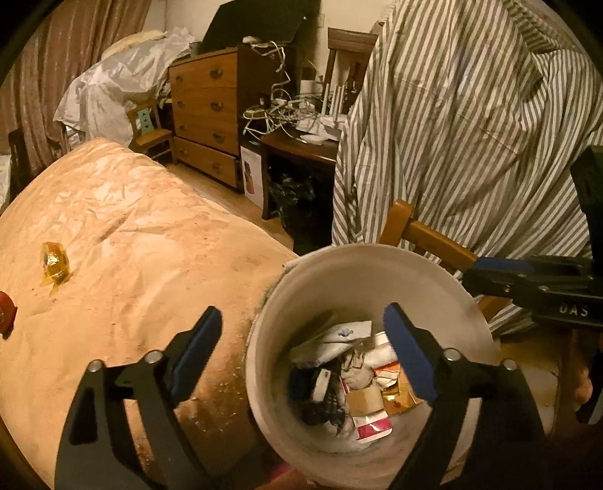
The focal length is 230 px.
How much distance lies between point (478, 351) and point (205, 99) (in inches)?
56.28

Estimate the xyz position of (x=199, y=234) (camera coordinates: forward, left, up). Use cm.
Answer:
(27.6, 13.4, 1.9)

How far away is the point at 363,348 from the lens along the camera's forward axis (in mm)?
309

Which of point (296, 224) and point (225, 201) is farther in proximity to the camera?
point (225, 201)

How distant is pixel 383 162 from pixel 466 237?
0.314 m

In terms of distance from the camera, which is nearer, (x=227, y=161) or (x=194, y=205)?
(x=194, y=205)

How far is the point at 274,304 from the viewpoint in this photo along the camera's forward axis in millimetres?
191

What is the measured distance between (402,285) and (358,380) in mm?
154

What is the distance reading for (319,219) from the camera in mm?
787

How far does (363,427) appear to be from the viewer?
0.250 metres

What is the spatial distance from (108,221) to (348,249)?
1.265 feet

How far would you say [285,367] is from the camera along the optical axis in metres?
0.279

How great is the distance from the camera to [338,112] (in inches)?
31.32

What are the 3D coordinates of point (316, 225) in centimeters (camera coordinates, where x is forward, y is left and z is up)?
(80.1, -4.4, 8.0)

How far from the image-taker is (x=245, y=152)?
1039mm

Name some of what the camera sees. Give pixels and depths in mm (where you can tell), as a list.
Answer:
- striped cloth (471,132): 414 mm
- white bucket (377,264): 269 mm
- tan bed cover (113,245): 254 mm
- red-and-white packet (371,426): 250 mm
- yellow wrapper (55,264)
- cable-covered desk (302,140)

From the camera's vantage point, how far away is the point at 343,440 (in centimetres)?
23.9

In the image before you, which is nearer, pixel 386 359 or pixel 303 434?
pixel 303 434
